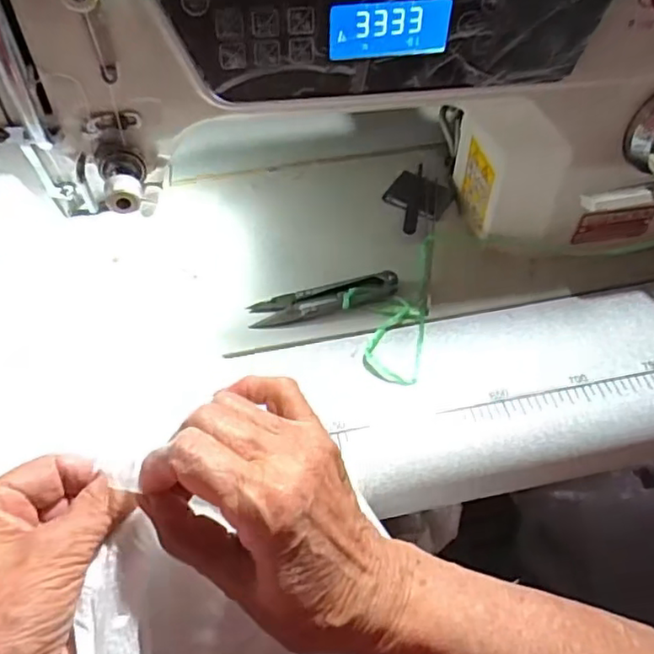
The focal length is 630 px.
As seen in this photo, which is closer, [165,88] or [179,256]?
[165,88]

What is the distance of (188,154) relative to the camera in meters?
0.511

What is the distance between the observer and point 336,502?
0.859 feet

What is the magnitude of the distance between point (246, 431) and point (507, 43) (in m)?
0.218

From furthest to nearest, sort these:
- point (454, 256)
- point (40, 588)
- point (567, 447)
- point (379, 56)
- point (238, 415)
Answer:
point (454, 256) → point (567, 447) → point (379, 56) → point (238, 415) → point (40, 588)

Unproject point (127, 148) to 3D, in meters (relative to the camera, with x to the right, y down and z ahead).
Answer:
(-0.099, -0.088, 0.312)

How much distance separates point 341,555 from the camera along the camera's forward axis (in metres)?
0.255

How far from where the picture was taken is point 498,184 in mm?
401

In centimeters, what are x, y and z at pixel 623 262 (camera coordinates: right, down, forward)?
(19.4, -4.2, 41.2)

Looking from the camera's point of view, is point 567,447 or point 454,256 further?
point 454,256

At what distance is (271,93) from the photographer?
301 mm

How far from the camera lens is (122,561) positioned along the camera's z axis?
0.263 meters

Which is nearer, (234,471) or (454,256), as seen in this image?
(234,471)

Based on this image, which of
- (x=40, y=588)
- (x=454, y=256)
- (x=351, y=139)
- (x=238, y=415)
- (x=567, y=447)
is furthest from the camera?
(x=351, y=139)

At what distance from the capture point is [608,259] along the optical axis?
1.352 ft

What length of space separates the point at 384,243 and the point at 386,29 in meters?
0.172

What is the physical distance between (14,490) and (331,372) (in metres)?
0.182

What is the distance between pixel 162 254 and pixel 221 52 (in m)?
0.185

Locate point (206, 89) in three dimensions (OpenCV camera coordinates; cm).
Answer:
(-5.7, -11.2, 29.7)

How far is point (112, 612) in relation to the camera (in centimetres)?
25.3

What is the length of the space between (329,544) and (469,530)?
2.255ft

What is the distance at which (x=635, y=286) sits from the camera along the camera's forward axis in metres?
0.413

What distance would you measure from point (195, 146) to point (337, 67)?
24.8 cm
